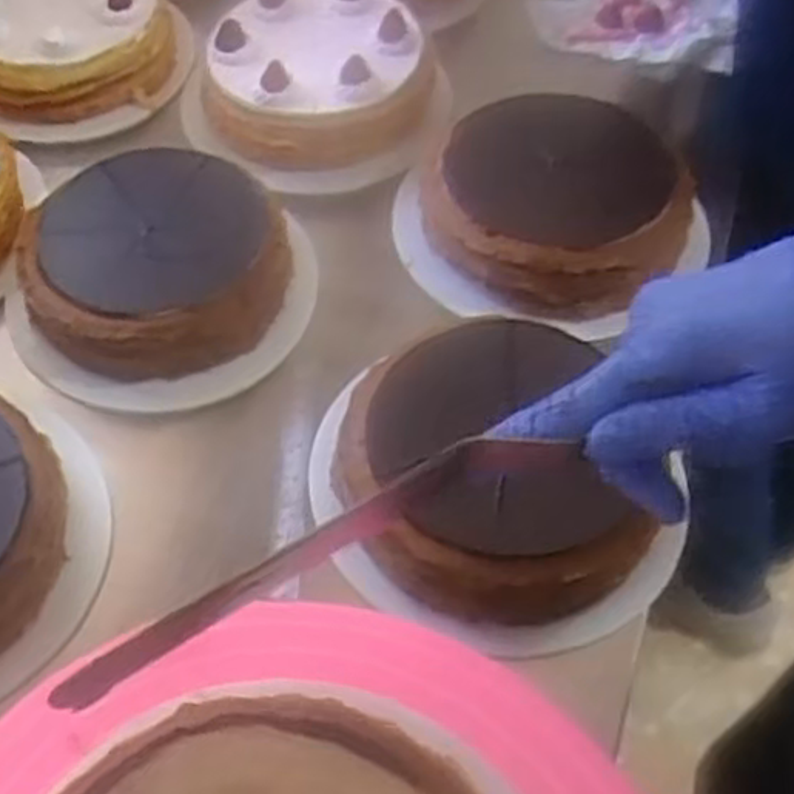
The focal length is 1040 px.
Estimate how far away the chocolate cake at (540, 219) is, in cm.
71.1
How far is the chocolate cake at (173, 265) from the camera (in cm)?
69.4
